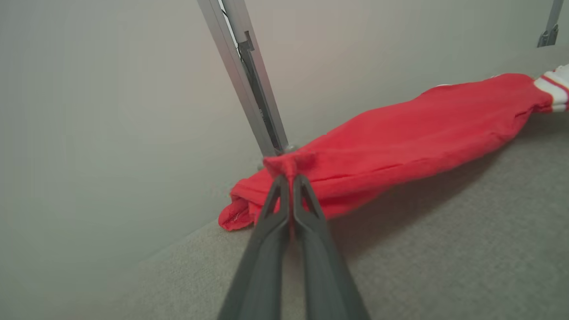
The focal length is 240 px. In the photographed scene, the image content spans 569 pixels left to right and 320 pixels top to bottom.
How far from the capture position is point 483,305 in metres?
0.134

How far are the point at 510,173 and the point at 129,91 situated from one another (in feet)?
1.695

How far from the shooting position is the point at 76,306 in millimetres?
244

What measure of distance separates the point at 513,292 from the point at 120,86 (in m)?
0.519

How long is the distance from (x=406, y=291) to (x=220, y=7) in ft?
1.541

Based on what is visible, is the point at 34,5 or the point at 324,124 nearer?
the point at 34,5

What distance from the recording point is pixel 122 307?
8.64 inches

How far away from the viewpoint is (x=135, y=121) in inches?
16.62

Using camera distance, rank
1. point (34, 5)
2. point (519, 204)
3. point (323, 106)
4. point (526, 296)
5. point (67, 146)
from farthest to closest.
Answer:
point (323, 106)
point (67, 146)
point (34, 5)
point (519, 204)
point (526, 296)

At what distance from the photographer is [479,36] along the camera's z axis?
26.19 inches

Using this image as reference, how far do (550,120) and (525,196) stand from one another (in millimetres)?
142

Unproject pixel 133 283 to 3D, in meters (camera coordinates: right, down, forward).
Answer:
(-0.154, 0.126, 0.243)

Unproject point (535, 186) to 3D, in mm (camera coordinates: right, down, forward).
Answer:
(216, 23, 188)

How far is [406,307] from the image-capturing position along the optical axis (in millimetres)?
146

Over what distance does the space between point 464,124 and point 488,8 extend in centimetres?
68.7

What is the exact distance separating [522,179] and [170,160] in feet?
1.693

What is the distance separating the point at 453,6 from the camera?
0.582m

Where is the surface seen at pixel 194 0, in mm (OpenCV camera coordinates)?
(-143, -254, 384)

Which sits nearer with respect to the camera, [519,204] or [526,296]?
[526,296]

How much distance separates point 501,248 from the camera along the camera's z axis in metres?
0.157

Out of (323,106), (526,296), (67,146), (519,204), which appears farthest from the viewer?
(323,106)

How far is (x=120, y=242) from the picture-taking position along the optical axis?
507mm
